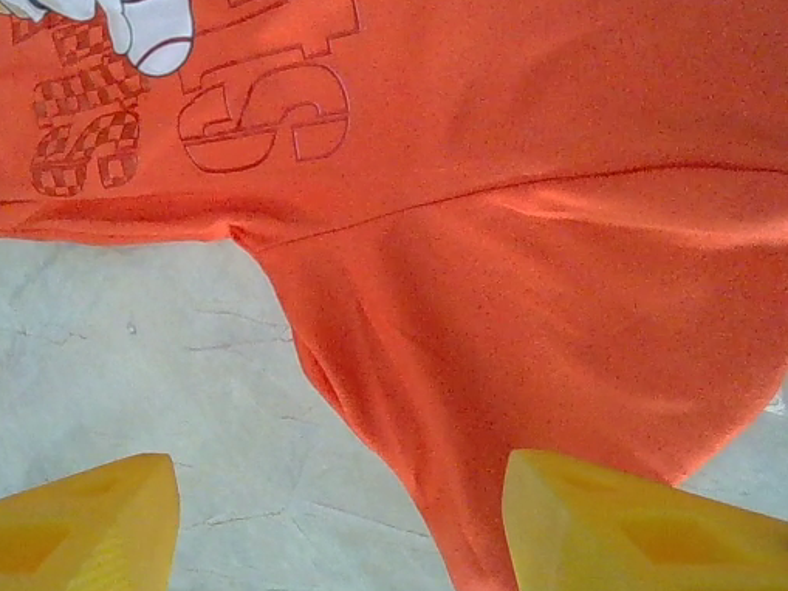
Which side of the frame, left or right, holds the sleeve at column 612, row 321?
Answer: right
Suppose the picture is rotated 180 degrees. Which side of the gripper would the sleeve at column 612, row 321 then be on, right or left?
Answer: left
